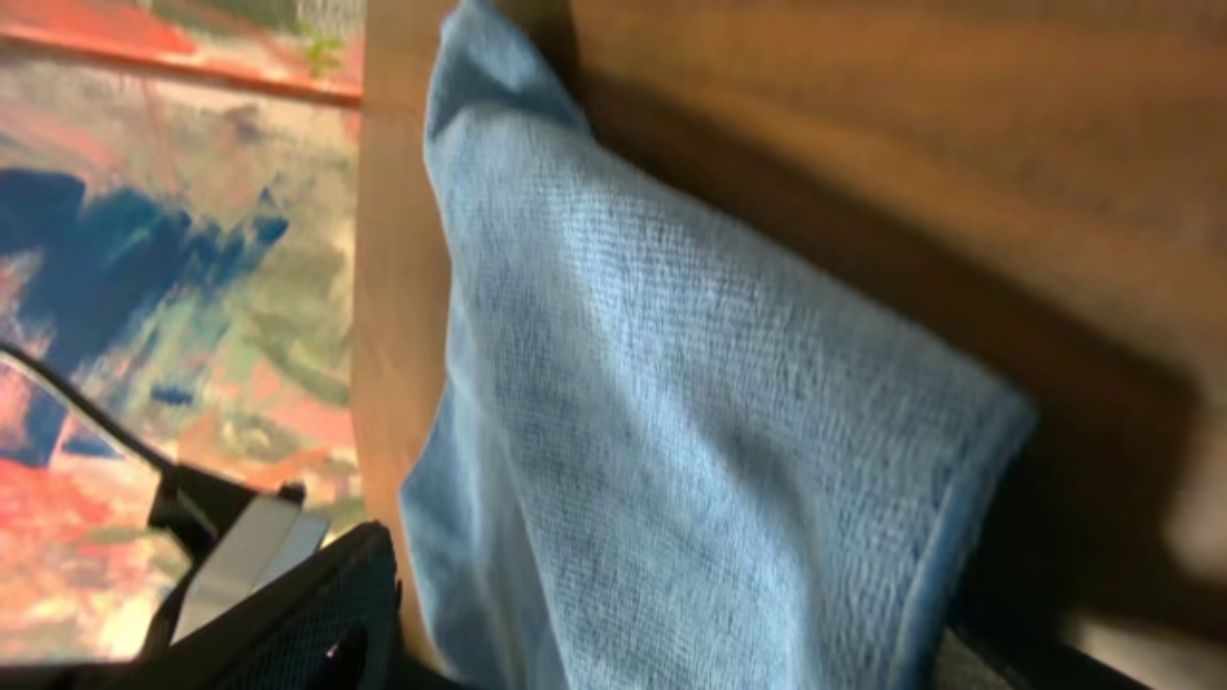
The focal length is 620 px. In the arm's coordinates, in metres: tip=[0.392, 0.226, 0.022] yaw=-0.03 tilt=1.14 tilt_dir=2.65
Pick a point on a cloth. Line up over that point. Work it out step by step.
Cloth: pixel (696, 491)
Where the gripper would land: (728, 547)
Gap right in the picture ≈ -0.006 m
Gap up in the picture ≈ 0.008 m
Picture right, in the arm's axes = (cos(yaw), sin(yaw)) = (cos(-0.03), sin(-0.03)) = (1.000, -0.030)
Picture up, in the arm's axes = (-sin(yaw), cos(yaw)) = (0.030, 1.000)
Move = gap right × picture right + gap up × picture up = -0.006 × (1.000, -0.030) + 0.008 × (0.030, 1.000) = (-0.006, 0.008) m
New position = tip + move = (0.392, 0.226) + (-0.006, 0.008) = (0.386, 0.234) m
Distance to move = √((-0.006)² + 0.008²) = 0.010 m
Lined up to begin with (within 0.02 m)? 0.010 < 0.02, so yes
